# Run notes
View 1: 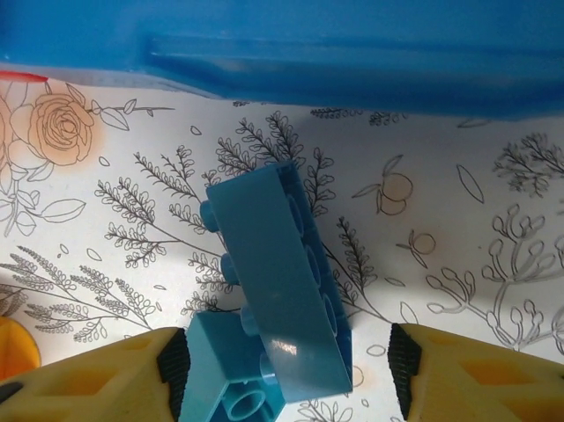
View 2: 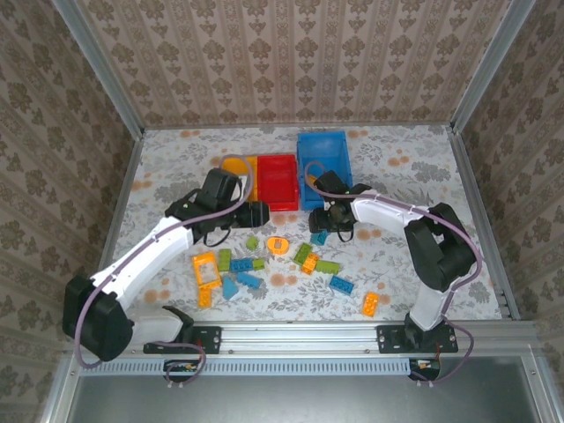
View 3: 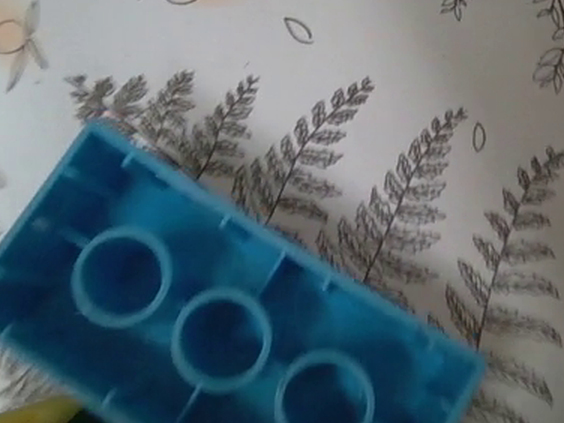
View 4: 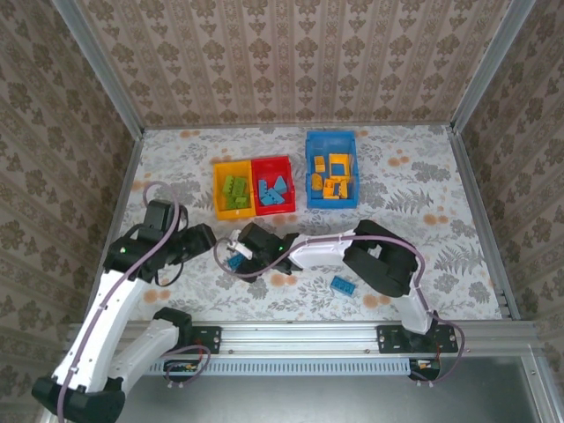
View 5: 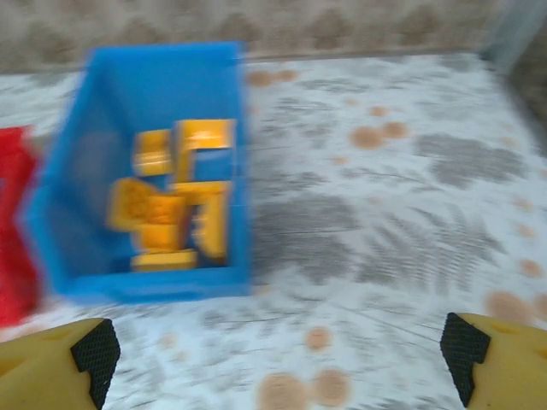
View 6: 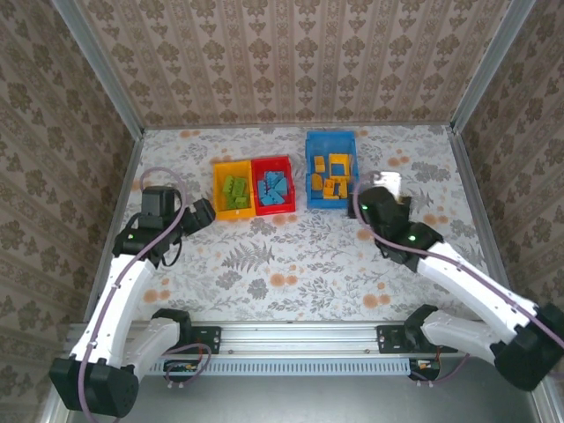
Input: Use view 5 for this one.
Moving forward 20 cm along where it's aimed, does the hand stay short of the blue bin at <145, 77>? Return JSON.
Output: {"result": true}
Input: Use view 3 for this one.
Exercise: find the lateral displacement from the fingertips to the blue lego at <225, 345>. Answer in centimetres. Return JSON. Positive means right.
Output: {"right_cm": -1.9}
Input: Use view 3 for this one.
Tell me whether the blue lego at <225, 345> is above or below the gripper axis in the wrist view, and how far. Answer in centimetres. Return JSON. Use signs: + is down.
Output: {"down_cm": -1.8}
